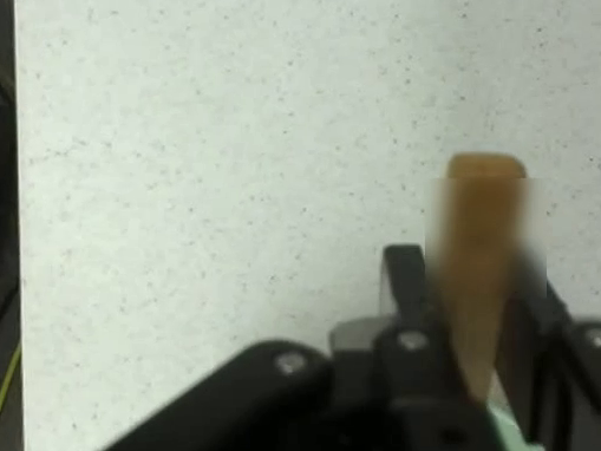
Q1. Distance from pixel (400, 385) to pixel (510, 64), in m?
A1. 0.349m

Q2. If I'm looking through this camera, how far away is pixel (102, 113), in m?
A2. 0.421m

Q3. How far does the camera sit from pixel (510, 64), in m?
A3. 0.436m

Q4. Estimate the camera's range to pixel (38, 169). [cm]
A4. 41.5cm

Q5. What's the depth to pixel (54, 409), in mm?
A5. 393mm

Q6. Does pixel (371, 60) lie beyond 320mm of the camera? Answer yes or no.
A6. yes

